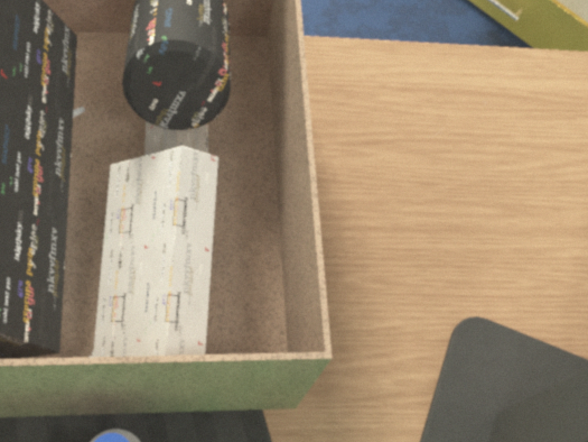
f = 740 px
Q1. distance the box at pixel x=157, y=255 and the jar at pixel x=178, y=52
(in mm) A rough figure will do. Tell me briefly.
A1. About 156 mm, straight-line.

Q2. Does the camera see the box at pixel x=157, y=255 at a greater distance than the spot at pixel x=549, y=98? Answer yes or no.
A2. No

Q3. I'd like the distance from the camera to the jar at pixel x=178, y=52. (in mm) A rough figure will do. Tell me briefly.
A3. 570 mm, roughly.

Q4. The spot at pixel x=202, y=67 or the spot at pixel x=233, y=7, which one's closer? Answer in a sentence.
A4. That would be the spot at pixel x=202, y=67.

Q5. Tell which is farther away: the spot at pixel x=92, y=22 or the spot at pixel x=147, y=198. Answer in a sentence.
A5. The spot at pixel x=92, y=22 is deeper.

Q6. Estimate depth: the spot at pixel x=171, y=350. (in mm) A rough figure will do. Tell me briefly.
A6. Looks like 534 mm.

Q7. how far is it the spot at pixel x=264, y=348 to the spot at pixel x=549, y=98
(in mm) A rough figure will do. Tell me briefly.
A7. Straight line: 424 mm.

